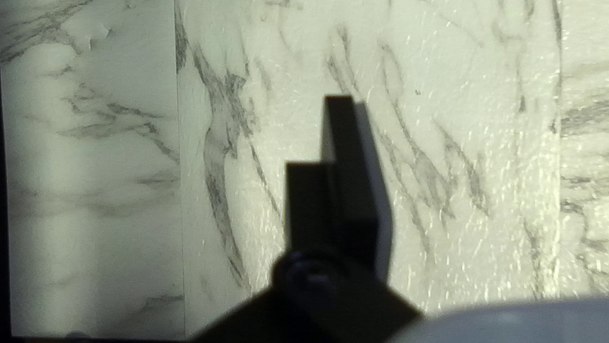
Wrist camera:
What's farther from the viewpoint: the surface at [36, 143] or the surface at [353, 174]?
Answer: the surface at [36, 143]
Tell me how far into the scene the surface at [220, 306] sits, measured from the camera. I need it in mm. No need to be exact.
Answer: 659mm
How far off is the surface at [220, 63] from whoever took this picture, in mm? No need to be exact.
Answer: 631mm
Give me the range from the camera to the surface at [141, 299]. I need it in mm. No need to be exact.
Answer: 664mm
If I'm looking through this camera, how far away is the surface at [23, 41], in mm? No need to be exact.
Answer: 641mm
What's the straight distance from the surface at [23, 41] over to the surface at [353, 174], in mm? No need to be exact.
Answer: 590mm
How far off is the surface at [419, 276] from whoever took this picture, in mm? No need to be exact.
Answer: 642mm
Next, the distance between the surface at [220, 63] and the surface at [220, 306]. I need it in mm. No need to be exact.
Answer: 207mm
